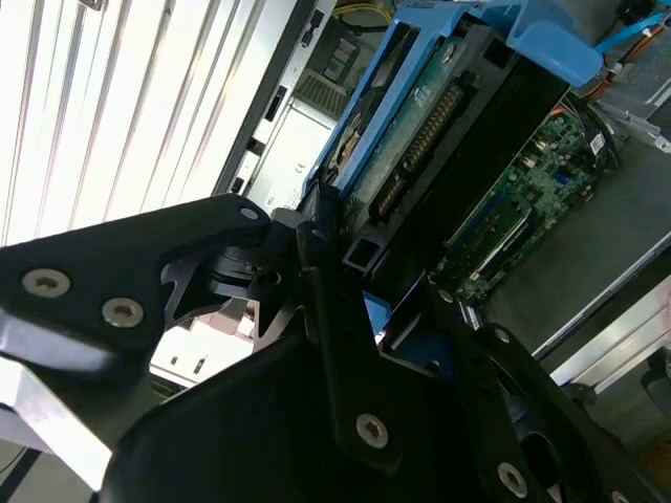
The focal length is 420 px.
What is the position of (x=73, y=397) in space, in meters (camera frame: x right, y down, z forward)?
(-0.040, 0.023, 0.064)

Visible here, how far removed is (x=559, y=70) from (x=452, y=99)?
2.5 cm

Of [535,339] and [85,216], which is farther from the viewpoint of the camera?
[85,216]

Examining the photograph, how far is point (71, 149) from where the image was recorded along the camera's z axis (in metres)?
0.497

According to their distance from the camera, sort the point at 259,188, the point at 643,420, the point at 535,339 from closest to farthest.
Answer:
1. the point at 259,188
2. the point at 535,339
3. the point at 643,420

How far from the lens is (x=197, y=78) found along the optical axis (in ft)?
1.477

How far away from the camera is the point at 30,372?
64mm

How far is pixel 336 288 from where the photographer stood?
9.6cm

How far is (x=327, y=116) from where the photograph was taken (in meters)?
0.308

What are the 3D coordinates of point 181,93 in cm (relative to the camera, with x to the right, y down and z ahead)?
(-16.9, -17.2, 46.0)

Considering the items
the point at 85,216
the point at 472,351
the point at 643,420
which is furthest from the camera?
the point at 643,420

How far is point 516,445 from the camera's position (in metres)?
0.078

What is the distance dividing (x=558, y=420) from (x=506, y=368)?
0.056 ft

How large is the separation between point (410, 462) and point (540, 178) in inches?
18.43

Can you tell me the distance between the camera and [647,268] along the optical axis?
1.121ft

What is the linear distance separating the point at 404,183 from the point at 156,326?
0.253 ft

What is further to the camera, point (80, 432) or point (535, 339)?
point (535, 339)

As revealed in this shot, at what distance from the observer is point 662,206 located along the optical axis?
14.10 inches

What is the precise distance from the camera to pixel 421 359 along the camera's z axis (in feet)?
0.364

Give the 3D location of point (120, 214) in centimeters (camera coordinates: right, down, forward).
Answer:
(-27.9, -4.5, 53.9)

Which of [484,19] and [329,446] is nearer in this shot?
[329,446]

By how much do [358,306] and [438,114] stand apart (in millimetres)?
57

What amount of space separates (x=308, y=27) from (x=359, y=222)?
19.7cm
